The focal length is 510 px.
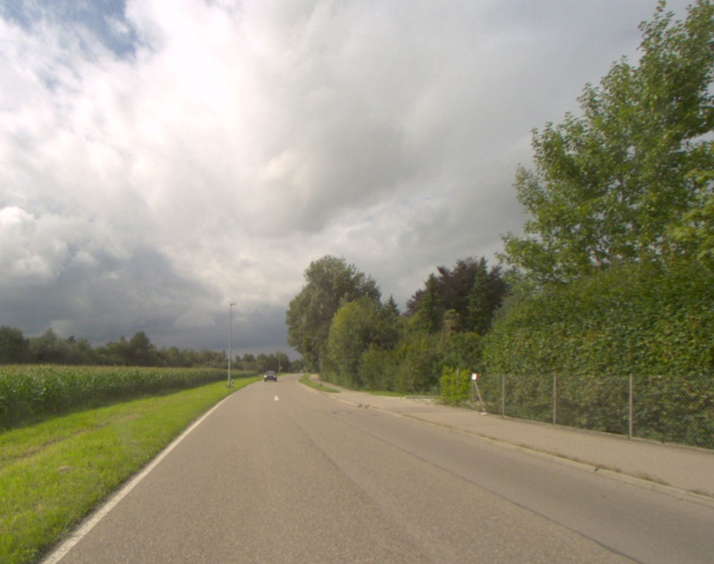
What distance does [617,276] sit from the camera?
12.8m

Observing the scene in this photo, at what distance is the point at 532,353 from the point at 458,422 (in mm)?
2604

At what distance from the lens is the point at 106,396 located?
25176 millimetres

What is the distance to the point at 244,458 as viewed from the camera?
8.89 m

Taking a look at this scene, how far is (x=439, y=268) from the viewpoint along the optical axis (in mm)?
60354

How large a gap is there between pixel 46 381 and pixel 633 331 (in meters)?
19.3

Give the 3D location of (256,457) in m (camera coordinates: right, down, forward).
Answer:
(-1.90, 3.27, 8.99)

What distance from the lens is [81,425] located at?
14124 mm

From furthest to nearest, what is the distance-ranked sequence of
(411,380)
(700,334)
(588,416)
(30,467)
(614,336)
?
(411,380)
(588,416)
(614,336)
(700,334)
(30,467)

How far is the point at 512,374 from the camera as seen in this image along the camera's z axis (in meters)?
15.8

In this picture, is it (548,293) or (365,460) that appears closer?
(365,460)

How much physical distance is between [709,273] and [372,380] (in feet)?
122

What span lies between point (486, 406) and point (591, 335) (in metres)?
4.89

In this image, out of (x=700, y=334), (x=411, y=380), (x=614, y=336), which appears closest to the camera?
(x=700, y=334)

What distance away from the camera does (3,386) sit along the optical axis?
48.0 feet

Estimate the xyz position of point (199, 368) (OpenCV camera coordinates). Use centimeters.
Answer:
(-1983, 1055, 6038)

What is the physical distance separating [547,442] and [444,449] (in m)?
2.22

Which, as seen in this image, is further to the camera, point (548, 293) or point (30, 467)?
point (548, 293)

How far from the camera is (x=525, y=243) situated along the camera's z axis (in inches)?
637

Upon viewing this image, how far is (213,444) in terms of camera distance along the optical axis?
1090 cm

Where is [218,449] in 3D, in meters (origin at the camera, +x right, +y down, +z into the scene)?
(-2.95, 3.52, 10.09)

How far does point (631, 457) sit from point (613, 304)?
12.6 feet

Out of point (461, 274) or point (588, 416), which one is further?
point (461, 274)
